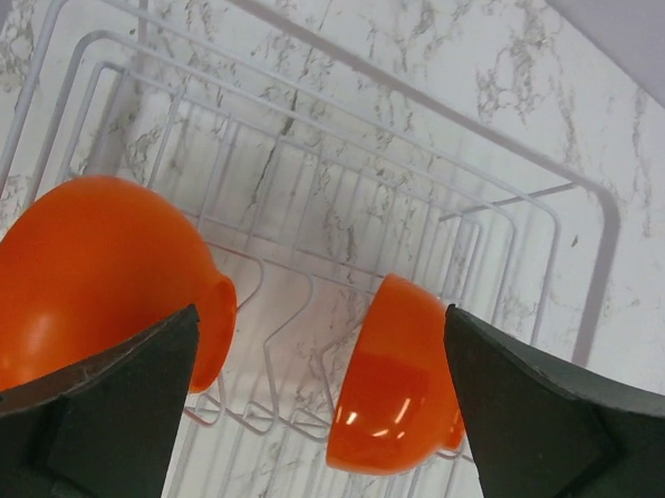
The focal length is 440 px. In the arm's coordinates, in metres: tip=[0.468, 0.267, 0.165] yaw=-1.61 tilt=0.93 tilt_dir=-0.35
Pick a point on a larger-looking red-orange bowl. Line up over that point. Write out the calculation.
Larger-looking red-orange bowl: at (87, 285)
Going straight down, the gripper lands at: (234, 292)
Offset right in the picture: about -0.072 m
Offset up in the picture: about 0.012 m
Picture right, in the arm's axes = (cos(yaw), sin(yaw)) = (cos(-1.61), sin(-1.61)) = (-0.039, -0.999)
Picture up, in the arm's axes = (-sin(yaw), cos(yaw)) = (0.999, -0.039)
Move = offset right * picture right + offset up * picture up = -0.072 * (-0.039, -0.999) + 0.012 * (0.999, -0.039) = (0.015, 0.071) m
New position = tip + move = (0.468, 0.267) + (0.015, 0.071) = (0.483, 0.338) m
Length of the move = sqrt(0.015^2 + 0.071^2) = 0.073 m
Lined up before the move (within 0.02 m)? 0.073 >= 0.02, so no
